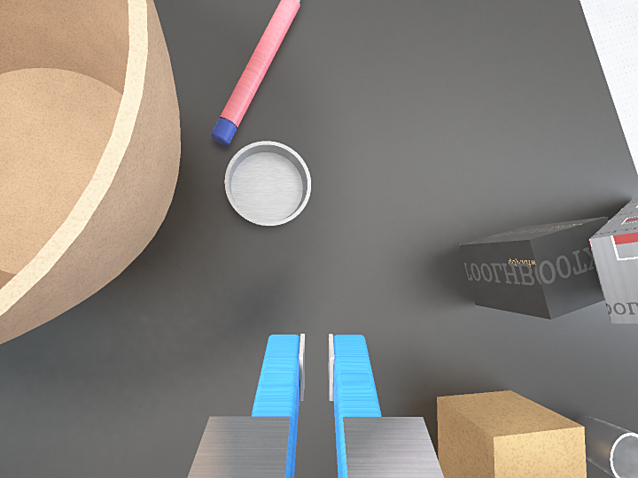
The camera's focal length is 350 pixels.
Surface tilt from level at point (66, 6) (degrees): 78
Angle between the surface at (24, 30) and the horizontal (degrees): 75
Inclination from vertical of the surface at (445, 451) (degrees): 0
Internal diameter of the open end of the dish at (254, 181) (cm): 5.2
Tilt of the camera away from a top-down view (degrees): 12
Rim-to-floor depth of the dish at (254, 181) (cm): 1.3
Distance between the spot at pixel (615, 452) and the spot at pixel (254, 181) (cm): 35.1
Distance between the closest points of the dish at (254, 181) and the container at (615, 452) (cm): 28.0
